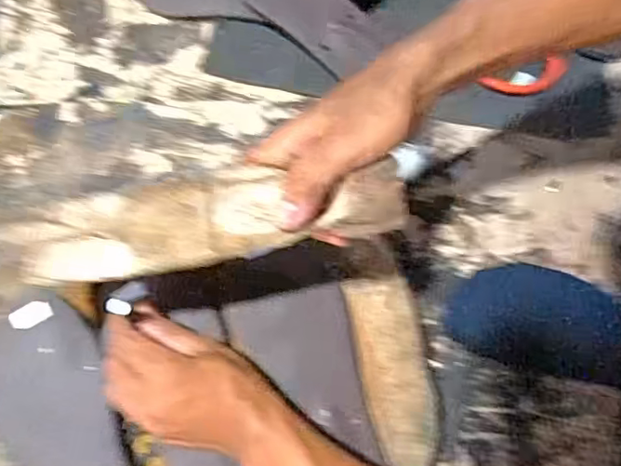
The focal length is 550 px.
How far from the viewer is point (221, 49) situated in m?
0.593

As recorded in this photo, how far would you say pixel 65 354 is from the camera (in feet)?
1.409

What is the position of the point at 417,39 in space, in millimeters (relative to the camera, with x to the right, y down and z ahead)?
(65, -120, 346)

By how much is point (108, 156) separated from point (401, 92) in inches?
13.36

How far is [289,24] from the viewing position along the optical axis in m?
0.578

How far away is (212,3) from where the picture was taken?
1.904ft

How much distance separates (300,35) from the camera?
58.1 centimetres

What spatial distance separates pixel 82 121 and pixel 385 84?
1.162 feet

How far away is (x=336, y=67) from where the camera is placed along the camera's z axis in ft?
1.934

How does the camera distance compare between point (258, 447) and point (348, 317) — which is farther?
point (348, 317)

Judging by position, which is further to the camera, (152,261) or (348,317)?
(348,317)

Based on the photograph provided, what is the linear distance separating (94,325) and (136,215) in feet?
0.524

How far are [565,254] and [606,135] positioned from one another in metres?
0.135

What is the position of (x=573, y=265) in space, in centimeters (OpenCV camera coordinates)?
(25.6, 3.1, 58.3)

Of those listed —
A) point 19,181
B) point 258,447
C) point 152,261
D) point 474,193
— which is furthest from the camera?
point 474,193

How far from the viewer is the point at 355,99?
13.24 inches

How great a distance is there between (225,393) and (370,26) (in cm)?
40.8

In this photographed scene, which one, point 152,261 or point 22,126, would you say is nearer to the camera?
point 152,261

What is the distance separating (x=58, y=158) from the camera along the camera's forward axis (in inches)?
21.35

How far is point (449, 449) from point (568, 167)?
1.011 ft

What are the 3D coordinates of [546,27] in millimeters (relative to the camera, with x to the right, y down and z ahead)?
(140, -124, 345)

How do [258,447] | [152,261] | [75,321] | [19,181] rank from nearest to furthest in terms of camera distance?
[152,261] < [258,447] < [75,321] < [19,181]

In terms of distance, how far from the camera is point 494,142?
1.971 ft
